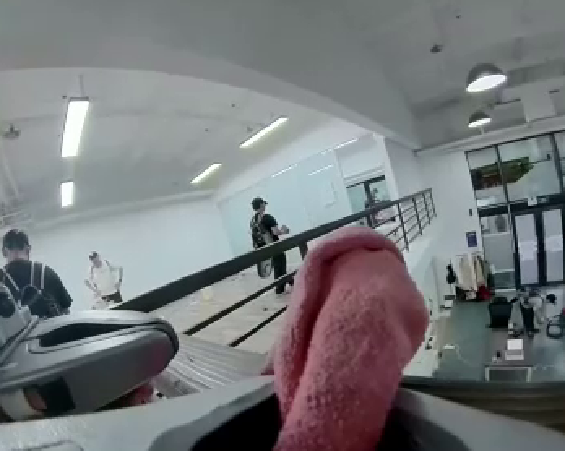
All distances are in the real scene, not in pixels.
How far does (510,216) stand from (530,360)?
4300mm

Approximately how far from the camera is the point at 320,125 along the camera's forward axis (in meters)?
5.152

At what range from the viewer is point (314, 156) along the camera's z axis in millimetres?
5065

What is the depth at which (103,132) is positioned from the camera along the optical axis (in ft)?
12.361

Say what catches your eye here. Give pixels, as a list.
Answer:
- pink cloth (330,386)

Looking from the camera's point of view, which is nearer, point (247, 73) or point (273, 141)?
point (247, 73)

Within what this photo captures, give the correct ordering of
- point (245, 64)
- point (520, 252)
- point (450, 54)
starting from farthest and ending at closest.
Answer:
1. point (520, 252)
2. point (450, 54)
3. point (245, 64)

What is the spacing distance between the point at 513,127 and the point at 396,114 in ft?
10.986

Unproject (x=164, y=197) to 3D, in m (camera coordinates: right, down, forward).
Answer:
(-3.090, -0.785, 6.274)

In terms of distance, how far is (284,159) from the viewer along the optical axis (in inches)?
227.65

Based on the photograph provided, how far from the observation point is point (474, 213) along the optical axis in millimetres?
5421

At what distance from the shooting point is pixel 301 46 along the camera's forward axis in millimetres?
1950

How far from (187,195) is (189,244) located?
1343mm

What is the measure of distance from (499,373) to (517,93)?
5.179m

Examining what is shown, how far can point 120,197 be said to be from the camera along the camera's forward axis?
549.3 cm

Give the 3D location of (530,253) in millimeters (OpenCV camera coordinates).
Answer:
(6668, 564, 4671)

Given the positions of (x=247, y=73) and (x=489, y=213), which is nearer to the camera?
(x=247, y=73)

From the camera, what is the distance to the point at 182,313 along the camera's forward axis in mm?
4516
